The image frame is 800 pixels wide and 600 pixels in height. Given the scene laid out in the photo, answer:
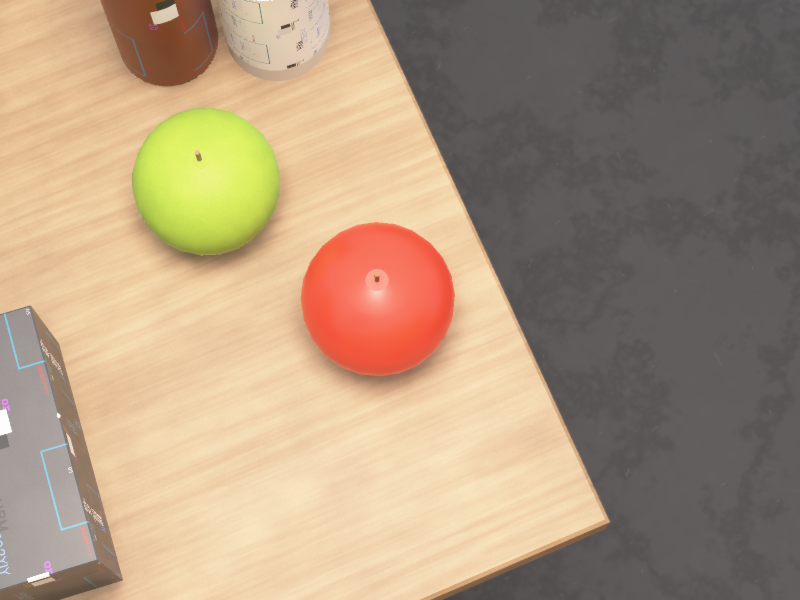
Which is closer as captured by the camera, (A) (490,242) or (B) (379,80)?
(B) (379,80)

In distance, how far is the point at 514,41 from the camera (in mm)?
1811

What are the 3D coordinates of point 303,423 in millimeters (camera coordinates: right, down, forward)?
(-49, 62, 945)

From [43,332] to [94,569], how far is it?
0.118m

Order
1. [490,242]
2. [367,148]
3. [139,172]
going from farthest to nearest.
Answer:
1. [490,242]
2. [367,148]
3. [139,172]

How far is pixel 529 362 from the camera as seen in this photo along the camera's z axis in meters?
0.953

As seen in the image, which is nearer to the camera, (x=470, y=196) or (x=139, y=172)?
(x=139, y=172)

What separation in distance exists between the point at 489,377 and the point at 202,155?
184 mm

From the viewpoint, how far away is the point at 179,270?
3.170 ft

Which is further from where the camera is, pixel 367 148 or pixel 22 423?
pixel 367 148

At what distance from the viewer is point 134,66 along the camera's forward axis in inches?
38.29

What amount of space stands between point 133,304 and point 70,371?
0.154ft

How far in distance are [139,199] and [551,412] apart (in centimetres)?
23.2

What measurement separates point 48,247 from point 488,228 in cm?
83.6

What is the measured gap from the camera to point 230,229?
919mm

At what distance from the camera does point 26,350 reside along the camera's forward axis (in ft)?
2.872

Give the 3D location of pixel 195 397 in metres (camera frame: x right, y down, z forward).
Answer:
(-0.104, 0.049, 0.949)

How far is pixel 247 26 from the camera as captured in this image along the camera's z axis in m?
0.928

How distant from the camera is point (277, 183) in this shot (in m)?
0.935

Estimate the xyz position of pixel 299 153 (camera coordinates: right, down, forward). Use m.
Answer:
(-0.053, -0.077, 0.983)

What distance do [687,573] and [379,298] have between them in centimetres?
86.7

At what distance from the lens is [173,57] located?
3.124 ft

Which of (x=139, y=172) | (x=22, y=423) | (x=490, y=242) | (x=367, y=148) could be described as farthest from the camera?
(x=490, y=242)
